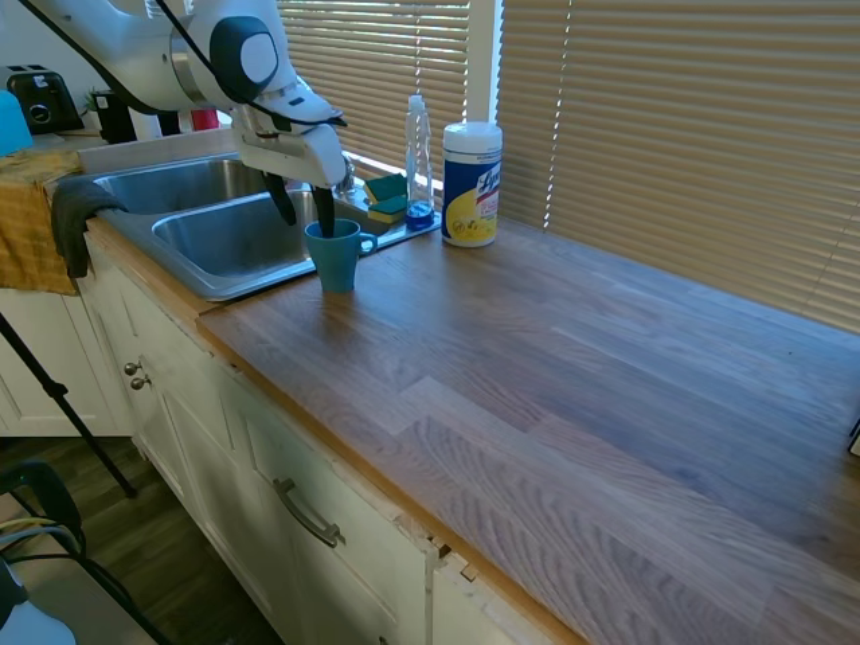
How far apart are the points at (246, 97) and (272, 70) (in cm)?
4.9
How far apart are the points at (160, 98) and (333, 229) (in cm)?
28.5
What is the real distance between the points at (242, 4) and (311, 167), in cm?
19.4
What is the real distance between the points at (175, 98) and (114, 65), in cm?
6.3
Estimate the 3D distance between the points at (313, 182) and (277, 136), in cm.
7.3
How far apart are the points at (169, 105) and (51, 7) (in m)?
0.14
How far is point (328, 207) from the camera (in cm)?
77.2
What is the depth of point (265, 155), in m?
0.76
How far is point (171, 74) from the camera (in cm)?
56.4
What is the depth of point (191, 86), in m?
0.57
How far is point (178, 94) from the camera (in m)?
0.58
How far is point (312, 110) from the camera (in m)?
0.67
